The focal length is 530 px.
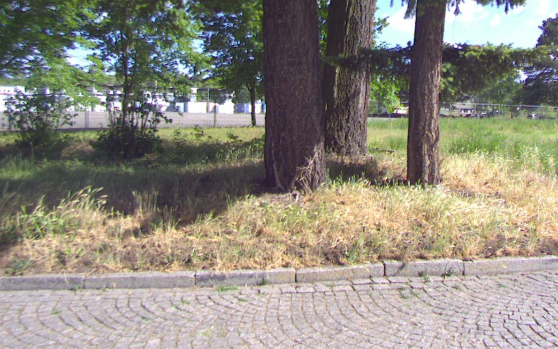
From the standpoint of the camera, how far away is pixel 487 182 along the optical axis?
26.6ft

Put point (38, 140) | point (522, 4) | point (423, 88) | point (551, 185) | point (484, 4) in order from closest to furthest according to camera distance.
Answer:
point (484, 4) < point (423, 88) < point (522, 4) < point (551, 185) < point (38, 140)

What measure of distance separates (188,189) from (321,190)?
1.68 m

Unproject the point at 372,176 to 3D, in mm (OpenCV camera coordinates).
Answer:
(1419, 24, 8005)

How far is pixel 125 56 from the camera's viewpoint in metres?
24.6

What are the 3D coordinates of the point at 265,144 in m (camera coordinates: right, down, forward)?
(-0.16, -0.37, 6.81)

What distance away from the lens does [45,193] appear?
263 inches

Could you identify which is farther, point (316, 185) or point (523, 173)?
point (523, 173)

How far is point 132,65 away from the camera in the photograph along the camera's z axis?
2442 cm

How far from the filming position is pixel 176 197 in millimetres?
6613

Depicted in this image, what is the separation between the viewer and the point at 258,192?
6676mm

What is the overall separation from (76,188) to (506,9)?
656 centimetres

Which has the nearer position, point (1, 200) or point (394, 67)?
point (1, 200)

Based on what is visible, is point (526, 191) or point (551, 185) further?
point (551, 185)

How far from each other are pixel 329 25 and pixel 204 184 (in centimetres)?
423

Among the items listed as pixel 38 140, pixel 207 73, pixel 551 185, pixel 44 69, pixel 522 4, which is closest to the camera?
pixel 522 4

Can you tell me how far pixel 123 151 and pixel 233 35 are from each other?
3.91 m

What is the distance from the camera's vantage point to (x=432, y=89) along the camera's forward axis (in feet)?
23.8

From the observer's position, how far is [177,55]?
86.5 ft

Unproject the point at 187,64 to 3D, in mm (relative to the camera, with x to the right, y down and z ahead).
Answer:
(-4631, -5368, 26876)

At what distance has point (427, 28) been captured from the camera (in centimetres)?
707

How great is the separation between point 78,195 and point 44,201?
1.27 feet

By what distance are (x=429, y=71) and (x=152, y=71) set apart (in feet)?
73.2
